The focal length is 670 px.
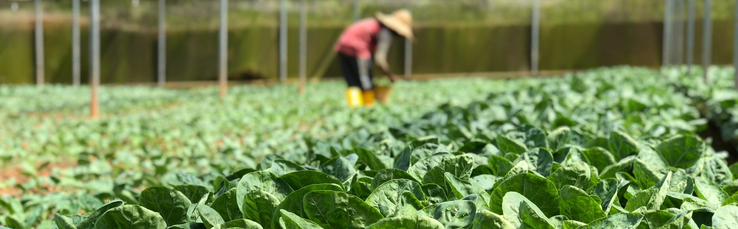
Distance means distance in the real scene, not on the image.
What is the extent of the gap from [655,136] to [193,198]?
1.71m

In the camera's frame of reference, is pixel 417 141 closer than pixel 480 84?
Yes

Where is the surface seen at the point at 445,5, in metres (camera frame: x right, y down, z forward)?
(1.91, -2.73, 16.66)

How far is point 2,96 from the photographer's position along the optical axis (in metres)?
12.7

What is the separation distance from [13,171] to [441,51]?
42.4 feet

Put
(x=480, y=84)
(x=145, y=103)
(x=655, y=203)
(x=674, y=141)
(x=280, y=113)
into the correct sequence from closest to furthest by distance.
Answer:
(x=655, y=203)
(x=674, y=141)
(x=280, y=113)
(x=145, y=103)
(x=480, y=84)

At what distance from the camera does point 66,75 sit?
16.2 meters

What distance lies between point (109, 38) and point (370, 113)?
1121 centimetres

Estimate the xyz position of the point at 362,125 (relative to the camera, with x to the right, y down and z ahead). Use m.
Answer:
(-0.05, 0.09, 5.54)

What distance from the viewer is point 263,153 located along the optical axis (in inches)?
185

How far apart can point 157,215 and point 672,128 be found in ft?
9.92

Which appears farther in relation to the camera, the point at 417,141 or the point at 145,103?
the point at 145,103

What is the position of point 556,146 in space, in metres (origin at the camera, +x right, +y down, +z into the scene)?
(0.65, 0.11, 2.30)

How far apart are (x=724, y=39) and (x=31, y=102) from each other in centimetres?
1512

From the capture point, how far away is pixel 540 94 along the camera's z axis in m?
5.84

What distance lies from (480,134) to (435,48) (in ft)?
45.9

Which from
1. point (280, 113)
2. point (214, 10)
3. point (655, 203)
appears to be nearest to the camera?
point (655, 203)

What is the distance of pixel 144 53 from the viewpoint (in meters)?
15.9

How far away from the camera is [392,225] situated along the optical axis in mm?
1162

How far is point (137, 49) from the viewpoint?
1586 centimetres

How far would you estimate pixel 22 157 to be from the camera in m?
5.18

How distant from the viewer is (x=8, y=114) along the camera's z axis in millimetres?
9117

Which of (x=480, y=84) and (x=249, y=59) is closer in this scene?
(x=480, y=84)
